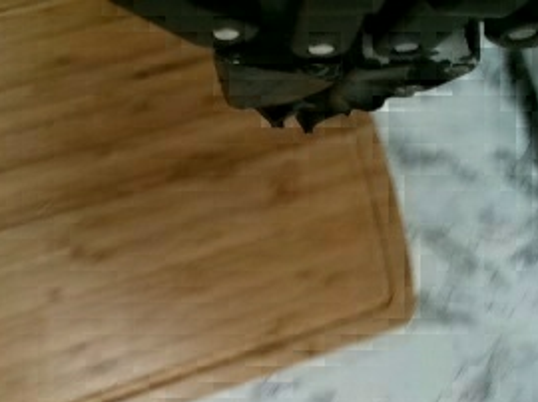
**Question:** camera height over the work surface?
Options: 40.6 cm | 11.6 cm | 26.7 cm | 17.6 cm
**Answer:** 40.6 cm

